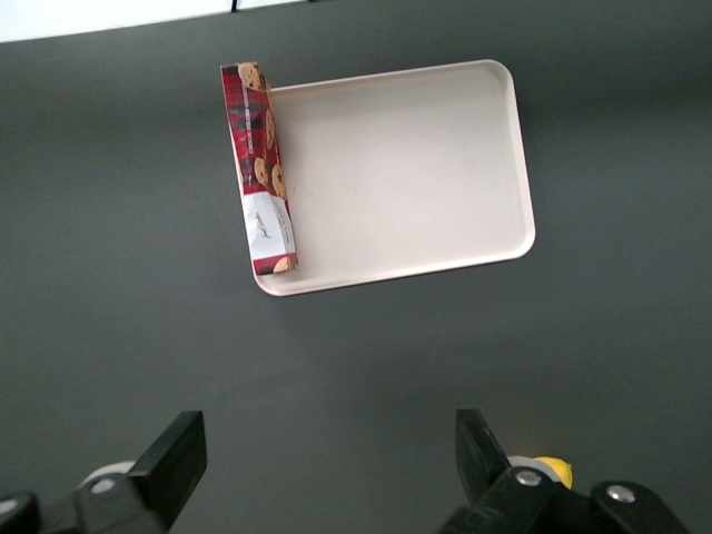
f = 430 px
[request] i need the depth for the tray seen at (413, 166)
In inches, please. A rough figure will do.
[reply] 22
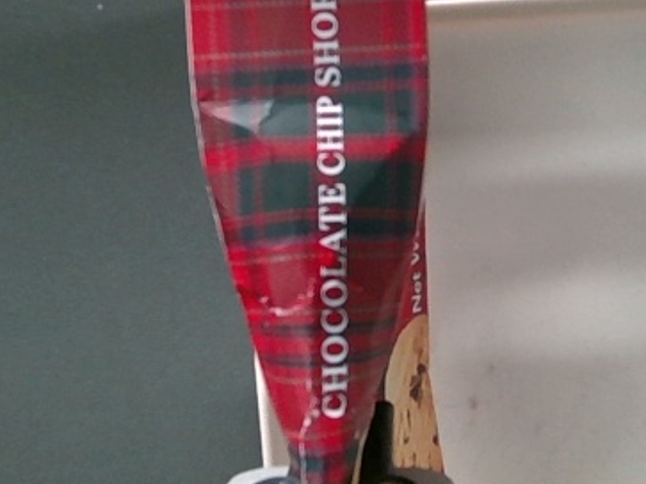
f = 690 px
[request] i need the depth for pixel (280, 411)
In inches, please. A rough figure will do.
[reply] 4
